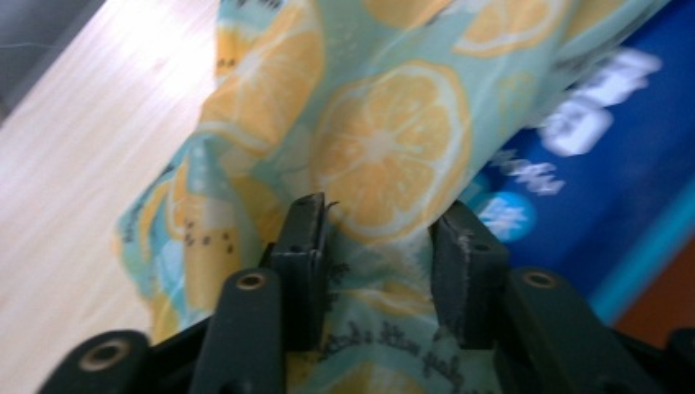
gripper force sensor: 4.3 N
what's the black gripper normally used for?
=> grabbing and holding things
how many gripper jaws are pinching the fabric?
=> there are two jaws pinching it.
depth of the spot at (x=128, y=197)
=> 208 mm.
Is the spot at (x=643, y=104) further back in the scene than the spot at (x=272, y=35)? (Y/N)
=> N.
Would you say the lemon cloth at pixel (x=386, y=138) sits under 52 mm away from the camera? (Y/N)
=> N.
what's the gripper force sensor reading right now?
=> the gripper force sensor reads 4.3 N.
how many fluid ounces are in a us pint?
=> there are 16 us fluid ounces in a us pint.
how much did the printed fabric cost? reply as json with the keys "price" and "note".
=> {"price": null, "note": "can't tell the price from the photo"}
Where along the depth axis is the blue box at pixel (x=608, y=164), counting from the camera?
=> 100 mm.
